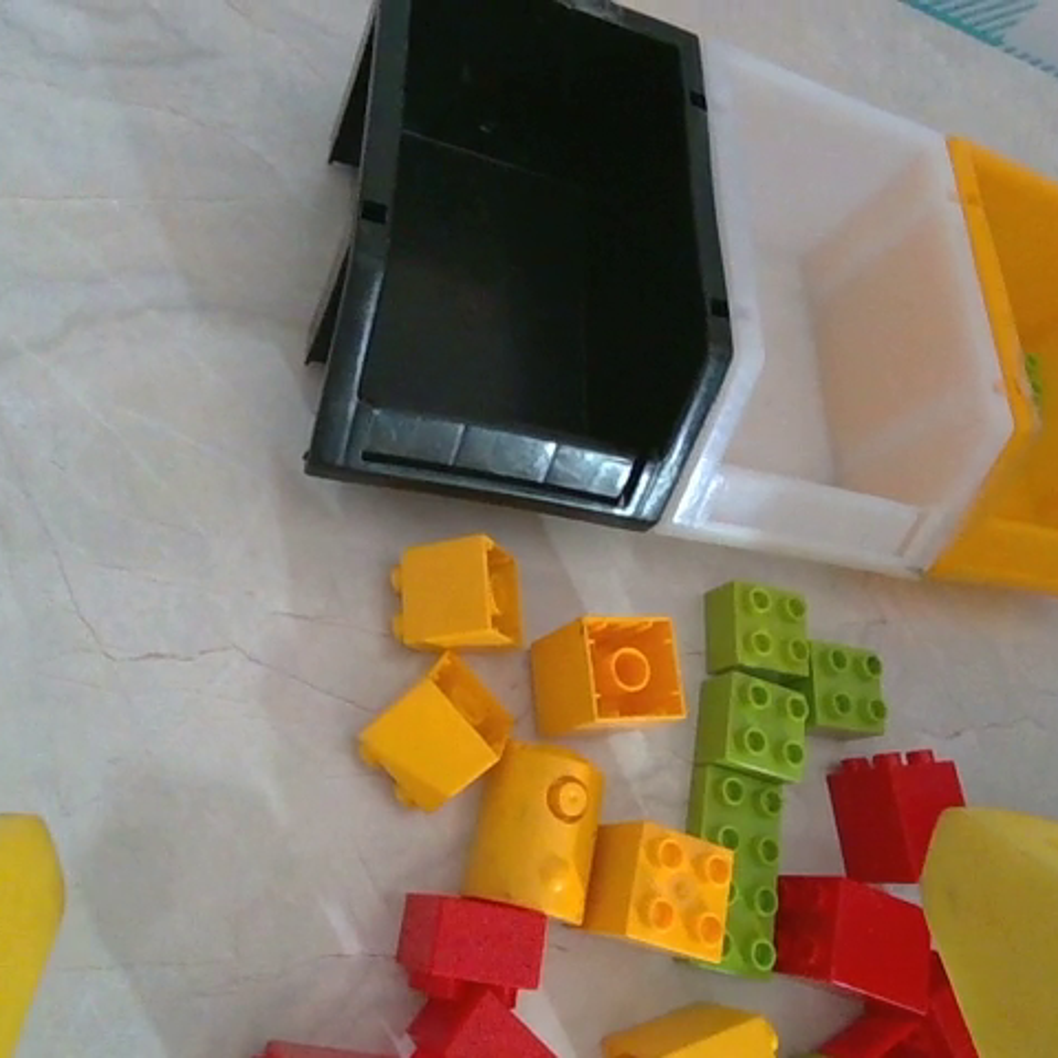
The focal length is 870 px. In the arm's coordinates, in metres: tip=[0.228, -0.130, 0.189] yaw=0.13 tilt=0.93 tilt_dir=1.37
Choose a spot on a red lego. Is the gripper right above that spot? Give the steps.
Red lego: at (889, 799)
Spot straight below the gripper: (238, 889)
Error right in the image ≈ 0.212 m
Error up in the image ≈ 0.028 m
Image right, in the arm's axes = (cos(yaw), sin(yaw)) = (cos(0.13), sin(0.13)) = (0.992, 0.130)
Image up, in the arm's axes = (-sin(yaw), cos(yaw)) = (-0.130, 0.992)
Move = error right × image right + error up × image up = 0.212 × (0.992, 0.130) + 0.028 × (-0.130, 0.992) = (0.207, 0.055) m
Goal = tip + move = (0.228, -0.130) + (0.207, 0.055) = (0.435, -0.075) m
Length of the move = √(0.207² + 0.055²) = 0.214 m
Lined up (within 0.02 m)? 0.214 ≥ 0.02, so no
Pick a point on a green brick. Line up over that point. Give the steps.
Green brick: at (752, 717)
Spot straight below the gripper: (238, 889)
Error right in the image ≈ 0.163 m
Error up in the image ≈ 0.054 m
Image right, in the arm's axes = (cos(yaw), sin(yaw)) = (cos(0.13), sin(0.13)) = (0.992, 0.130)
Image up, in the arm's axes = (-sin(yaw), cos(yaw)) = (-0.130, 0.992)
Move = error right × image right + error up × image up = 0.163 × (0.992, 0.130) + 0.054 × (-0.130, 0.992) = (0.155, 0.075) m
Goal = tip + move = (0.228, -0.130) + (0.155, 0.075) = (0.383, -0.055) m
Length of the move = √(0.155² + 0.075²) = 0.172 m
Lined up before the move (within 0.02 m)? 0.172 ≥ 0.02, so no
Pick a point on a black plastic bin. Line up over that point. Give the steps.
Black plastic bin: at (523, 336)
Spot straight below the gripper: (238, 889)
Error right in the image ≈ 0.087 m
Error up in the image ≈ 0.199 m
Image right, in the arm's axes = (cos(yaw), sin(yaw)) = (cos(0.13), sin(0.13)) = (0.992, 0.130)
Image up, in the arm's axes = (-sin(yaw), cos(yaw)) = (-0.130, 0.992)
Move = error right × image right + error up × image up = 0.087 × (0.992, 0.130) + 0.199 × (-0.130, 0.992) = (0.060, 0.209) m
Goal = tip + move = (0.228, -0.130) + (0.060, 0.209) = (0.288, 0.079) m
Length of the move = √(0.060² + 0.209²) = 0.217 m
Lined up before the move (within 0.02 m)? 0.217 ≥ 0.02, so no
